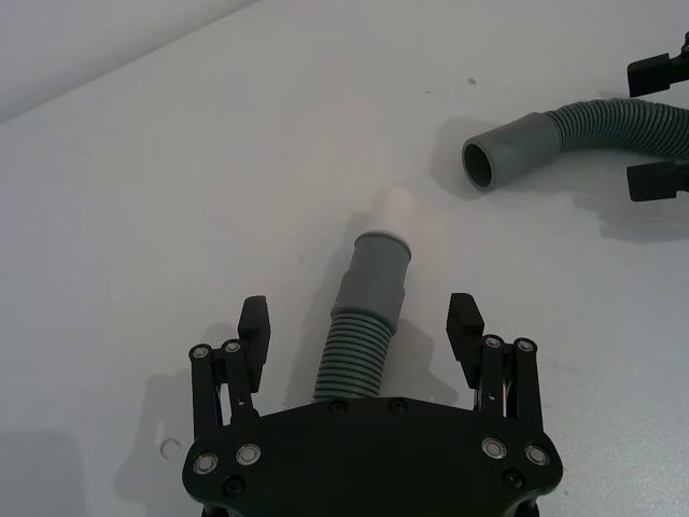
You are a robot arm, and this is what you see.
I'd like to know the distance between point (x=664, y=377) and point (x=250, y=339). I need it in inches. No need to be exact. My estimate is 6 in.
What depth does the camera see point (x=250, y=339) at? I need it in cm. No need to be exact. Roughly 14 cm.
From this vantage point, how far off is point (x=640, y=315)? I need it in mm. Looks like 166 mm.
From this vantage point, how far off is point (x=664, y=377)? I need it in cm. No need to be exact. 15 cm.
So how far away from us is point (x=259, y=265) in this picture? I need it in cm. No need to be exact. 15 cm.
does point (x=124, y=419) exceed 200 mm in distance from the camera no
